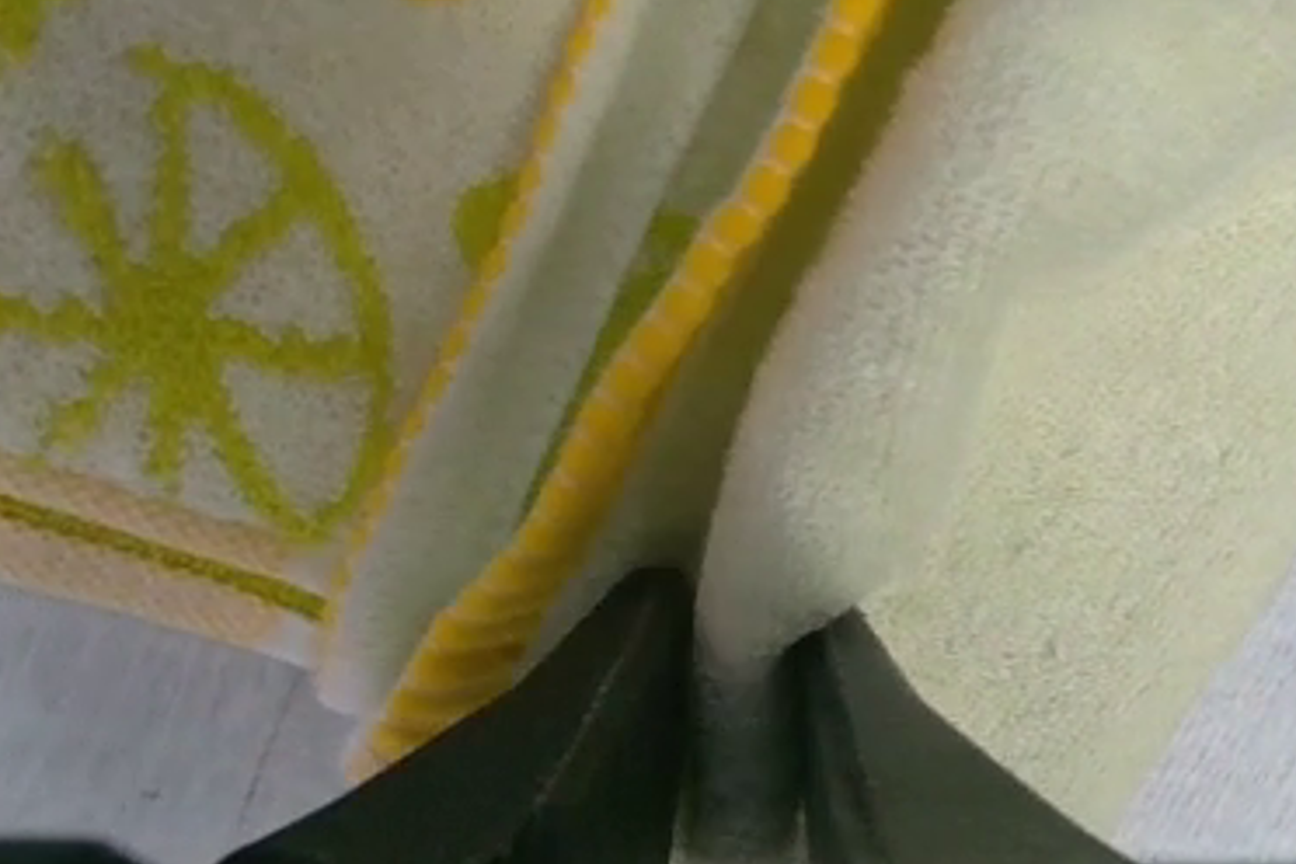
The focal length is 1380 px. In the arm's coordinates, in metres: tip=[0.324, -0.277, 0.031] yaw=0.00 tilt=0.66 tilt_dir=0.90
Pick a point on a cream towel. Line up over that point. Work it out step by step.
Cream towel: at (1196, 168)
Spot straight below the gripper: (686, 555)
Gap right in the image ≈ 0.034 m
Gap up in the image ≈ 0.050 m
Image right, in the arm's axes = (cos(yaw), sin(yaw)) = (cos(0.00), sin(0.00)) = (1.000, 0.000)
Image up, in the arm's axes = (-sin(yaw), cos(yaw)) = (0.000, 1.000)
Move = gap right · image right + gap up · image up = 0.034 · (1.000, 0.000) + 0.050 · (0.000, 1.000) = (0.034, 0.050) m
New position = tip + move = (0.324, -0.277) + (0.034, 0.050) = (0.358, -0.227) m
Length of the move = √(0.034² + 0.050²) = 0.060 m
Already lined up (within 0.02 m)? 0.060 ≥ 0.02, so no
